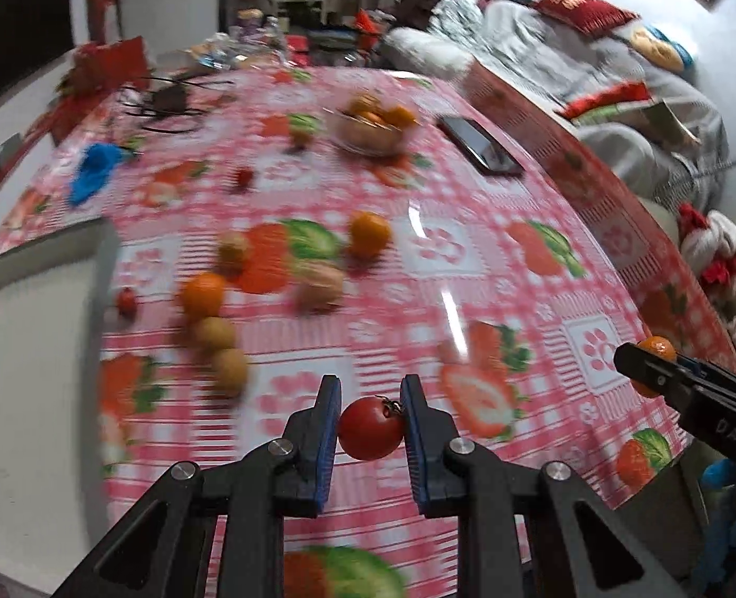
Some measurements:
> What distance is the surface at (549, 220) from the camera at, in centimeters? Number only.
32.5
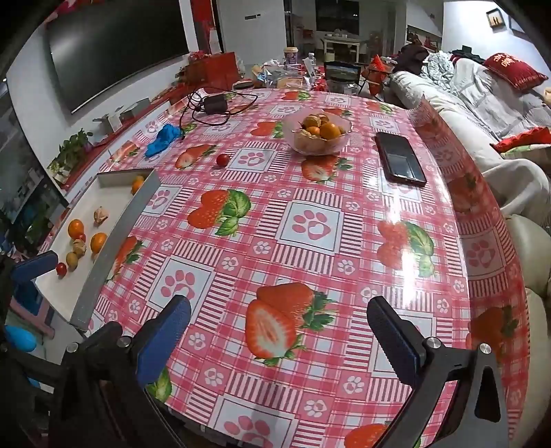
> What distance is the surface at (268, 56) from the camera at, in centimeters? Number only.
323.0
